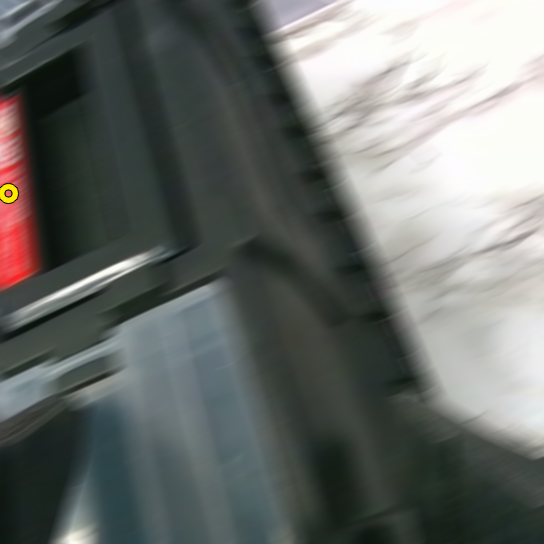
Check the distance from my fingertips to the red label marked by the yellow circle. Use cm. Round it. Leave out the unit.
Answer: 12
